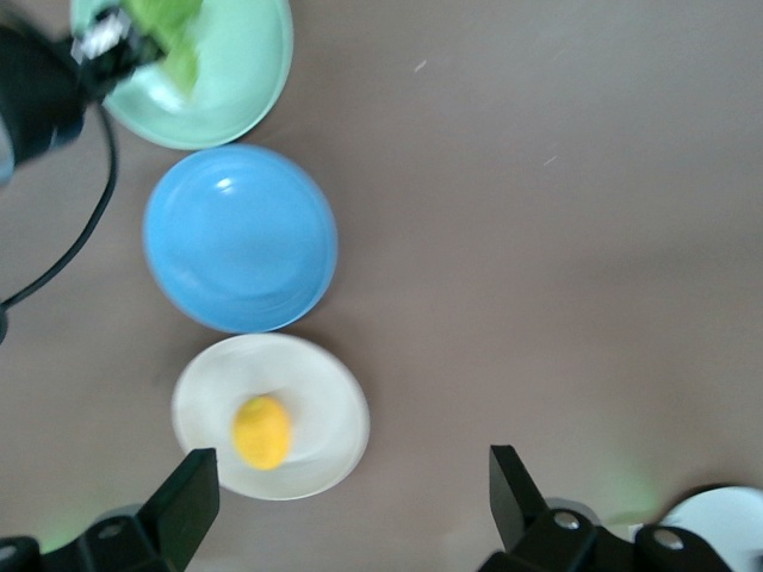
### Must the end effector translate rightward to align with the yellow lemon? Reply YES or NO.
NO.

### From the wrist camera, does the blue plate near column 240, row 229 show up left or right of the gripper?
Left.

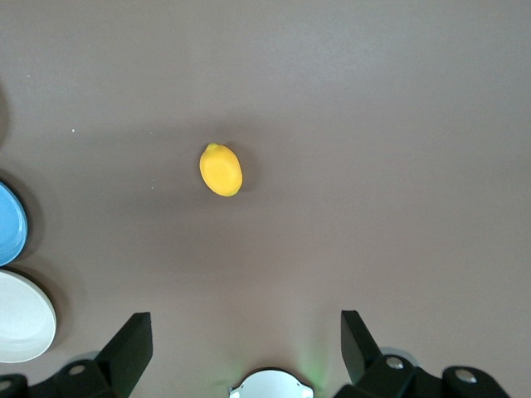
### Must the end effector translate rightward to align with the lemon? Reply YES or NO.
NO.

